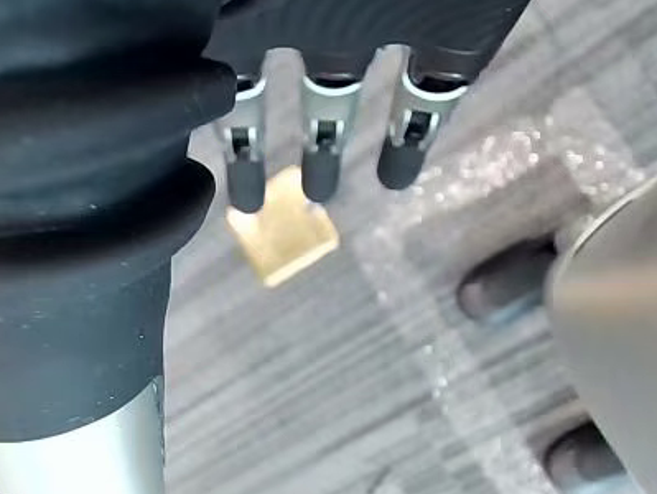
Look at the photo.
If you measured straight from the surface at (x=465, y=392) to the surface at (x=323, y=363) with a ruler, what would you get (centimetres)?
17.5 centimetres
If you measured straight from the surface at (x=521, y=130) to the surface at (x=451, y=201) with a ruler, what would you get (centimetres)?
11.1 centimetres
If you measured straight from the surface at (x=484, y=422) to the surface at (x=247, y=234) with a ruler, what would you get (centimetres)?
37.3 centimetres
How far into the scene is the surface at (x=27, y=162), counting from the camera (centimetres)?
4.6 centimetres
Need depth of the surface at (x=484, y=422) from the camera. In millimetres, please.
605 millimetres
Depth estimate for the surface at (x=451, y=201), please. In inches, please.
23.9 inches
